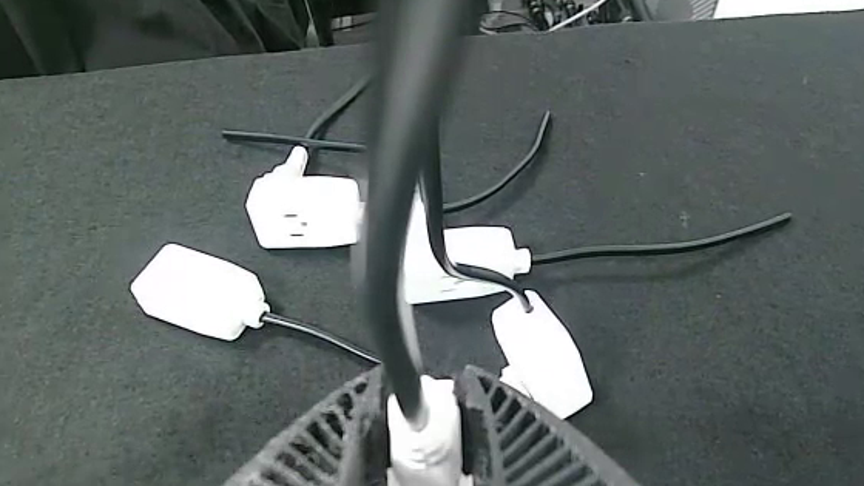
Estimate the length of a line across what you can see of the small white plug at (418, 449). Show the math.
Physical size ≈ 1.3 cm
Edges: (391, 449), (462, 449)
Apparent size = 462 - 391 = 71 px
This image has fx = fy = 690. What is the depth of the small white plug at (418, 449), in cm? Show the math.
Depth = focal length * physical size / apparent size = 690 * 1.3 / 71 = 12.6 cm
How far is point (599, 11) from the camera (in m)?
1.01
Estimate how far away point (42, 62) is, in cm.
44.4
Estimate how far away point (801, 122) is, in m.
0.34
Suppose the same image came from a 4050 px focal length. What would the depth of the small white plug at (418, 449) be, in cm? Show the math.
Depth = focal length * physical size / apparent size = 4050 * 1.3 / 71 = 74.2 cm
